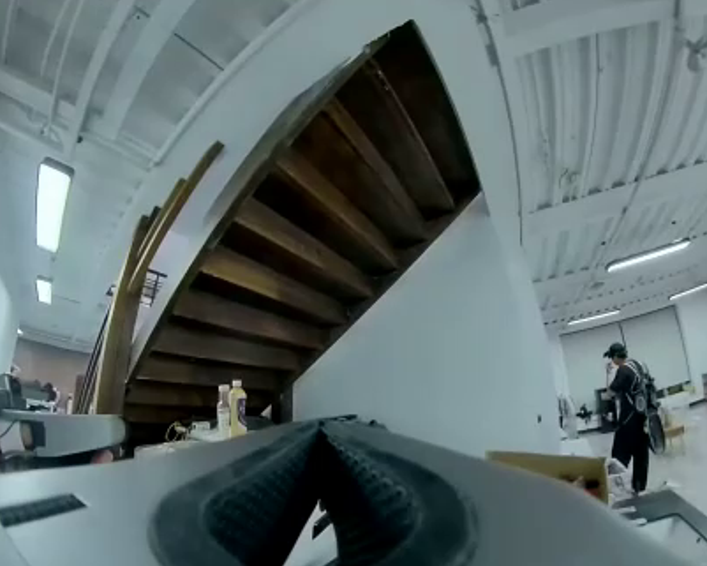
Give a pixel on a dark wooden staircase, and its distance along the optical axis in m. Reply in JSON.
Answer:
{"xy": [295, 237], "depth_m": 1.317}

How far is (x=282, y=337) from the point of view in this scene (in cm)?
169.5

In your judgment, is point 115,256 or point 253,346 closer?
point 253,346

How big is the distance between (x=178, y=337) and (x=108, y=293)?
248.1cm

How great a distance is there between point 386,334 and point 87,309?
4297 mm

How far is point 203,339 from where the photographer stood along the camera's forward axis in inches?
58.13

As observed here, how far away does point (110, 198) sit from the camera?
1.51 m

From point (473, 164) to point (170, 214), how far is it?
1789 millimetres

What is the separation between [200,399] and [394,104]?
2183 mm

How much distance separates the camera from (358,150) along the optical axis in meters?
1.14

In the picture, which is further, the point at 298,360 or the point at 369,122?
the point at 298,360

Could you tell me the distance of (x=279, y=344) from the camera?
6.493 feet

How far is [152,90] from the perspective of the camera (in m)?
0.99

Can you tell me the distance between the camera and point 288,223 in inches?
50.81

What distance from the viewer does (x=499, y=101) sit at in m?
1.04

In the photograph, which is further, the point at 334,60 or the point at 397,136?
the point at 397,136

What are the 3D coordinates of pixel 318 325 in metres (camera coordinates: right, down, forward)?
(-0.270, 0.326, 2.017)

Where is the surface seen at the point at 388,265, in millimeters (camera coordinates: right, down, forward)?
(244, -123, 1839)
